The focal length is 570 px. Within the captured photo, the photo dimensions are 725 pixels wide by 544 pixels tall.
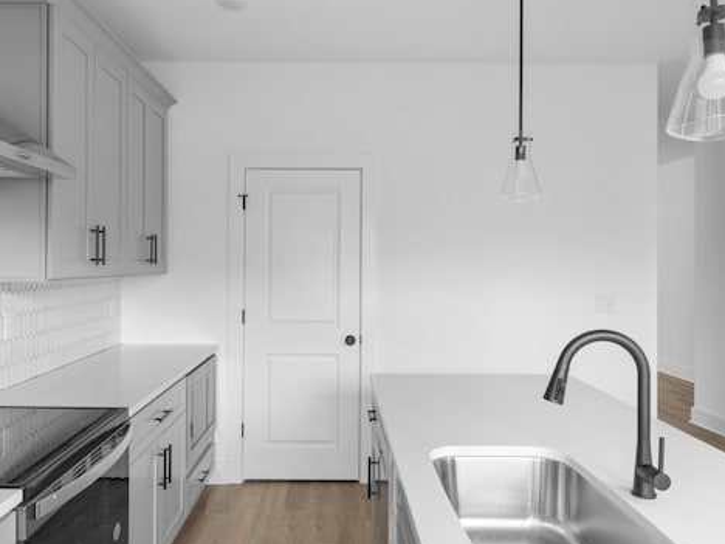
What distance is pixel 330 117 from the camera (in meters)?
3.64

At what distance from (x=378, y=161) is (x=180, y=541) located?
2.43 metres

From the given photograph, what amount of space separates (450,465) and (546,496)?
27cm

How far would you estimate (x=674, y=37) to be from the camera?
10.8 feet

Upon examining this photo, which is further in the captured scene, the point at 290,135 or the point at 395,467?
the point at 290,135

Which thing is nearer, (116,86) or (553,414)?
(553,414)

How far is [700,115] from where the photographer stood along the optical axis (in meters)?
1.13

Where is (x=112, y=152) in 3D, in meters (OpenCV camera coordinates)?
(-1.19, -0.57, 2.66)

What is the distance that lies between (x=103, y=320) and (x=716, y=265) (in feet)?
15.5

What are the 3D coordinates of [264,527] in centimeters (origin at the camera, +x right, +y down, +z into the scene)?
(-52, 135, 304)

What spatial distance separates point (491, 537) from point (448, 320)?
2.15 m

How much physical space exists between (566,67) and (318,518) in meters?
3.11

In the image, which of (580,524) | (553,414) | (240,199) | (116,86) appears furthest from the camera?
(240,199)

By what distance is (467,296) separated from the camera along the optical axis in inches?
146

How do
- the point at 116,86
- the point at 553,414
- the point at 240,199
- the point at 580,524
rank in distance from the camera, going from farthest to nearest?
1. the point at 240,199
2. the point at 116,86
3. the point at 553,414
4. the point at 580,524

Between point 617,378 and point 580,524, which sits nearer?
point 580,524

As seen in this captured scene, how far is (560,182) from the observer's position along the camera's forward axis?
373 cm

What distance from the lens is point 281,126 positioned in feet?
11.9

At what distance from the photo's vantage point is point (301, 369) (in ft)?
12.0

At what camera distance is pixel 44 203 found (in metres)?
2.09

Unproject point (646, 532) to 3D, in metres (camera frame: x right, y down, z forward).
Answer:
(0.58, 0.54, 1.22)

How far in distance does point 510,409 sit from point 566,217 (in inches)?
79.1

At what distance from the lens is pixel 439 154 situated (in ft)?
12.1
